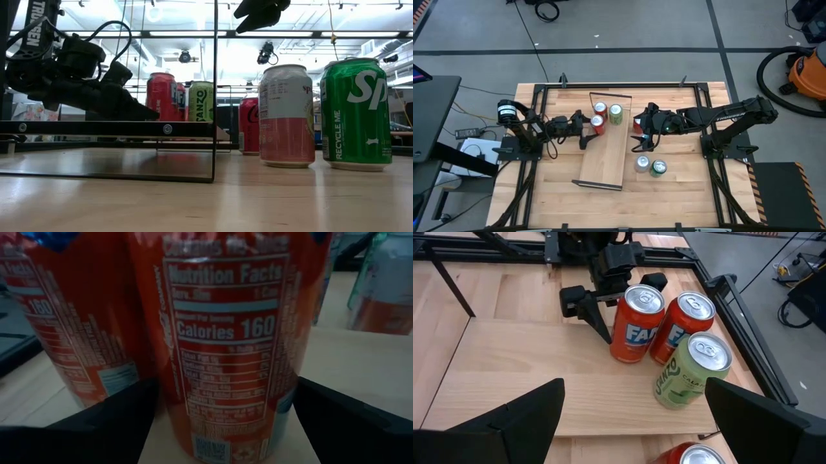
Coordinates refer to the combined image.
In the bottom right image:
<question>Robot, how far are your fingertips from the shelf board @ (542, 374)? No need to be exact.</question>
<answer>~25 centimeters</answer>
